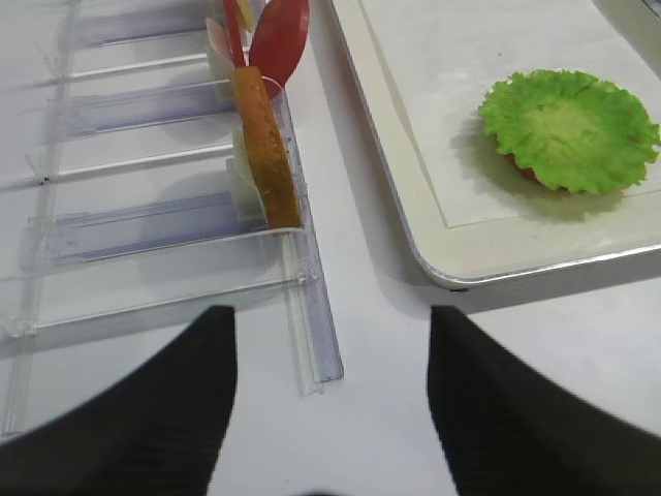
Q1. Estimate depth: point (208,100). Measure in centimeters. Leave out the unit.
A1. 40.4

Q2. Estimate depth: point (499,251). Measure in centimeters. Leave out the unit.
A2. 31.8

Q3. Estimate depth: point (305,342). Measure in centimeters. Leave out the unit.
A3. 29.0

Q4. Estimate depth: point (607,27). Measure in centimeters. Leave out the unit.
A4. 43.5

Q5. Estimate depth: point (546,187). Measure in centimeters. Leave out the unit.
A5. 34.3

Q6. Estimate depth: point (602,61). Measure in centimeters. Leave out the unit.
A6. 41.1

